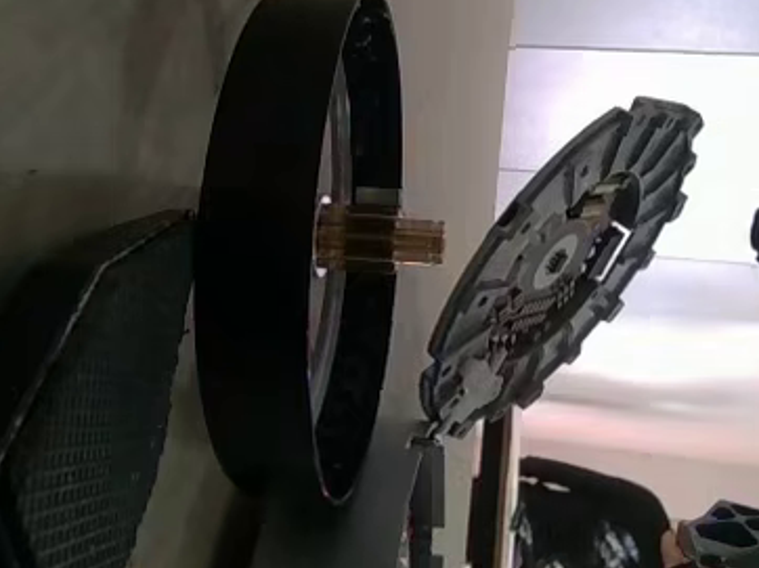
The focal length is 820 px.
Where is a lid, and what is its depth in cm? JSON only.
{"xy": [546, 277], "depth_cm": 19.3}
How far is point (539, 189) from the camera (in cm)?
15.7
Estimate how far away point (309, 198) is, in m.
0.108
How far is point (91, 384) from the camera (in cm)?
7.2
